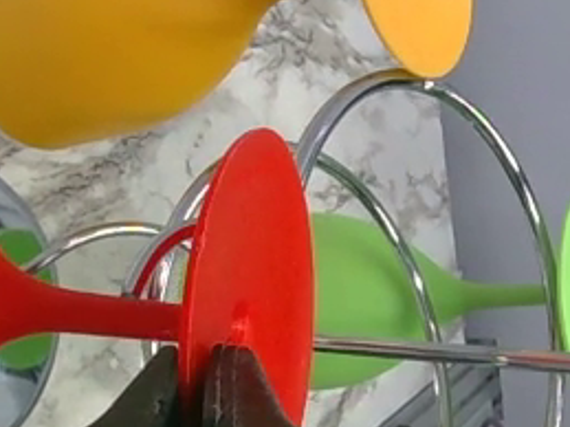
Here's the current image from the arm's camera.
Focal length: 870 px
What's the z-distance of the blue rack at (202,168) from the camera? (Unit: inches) no blue rack in this image
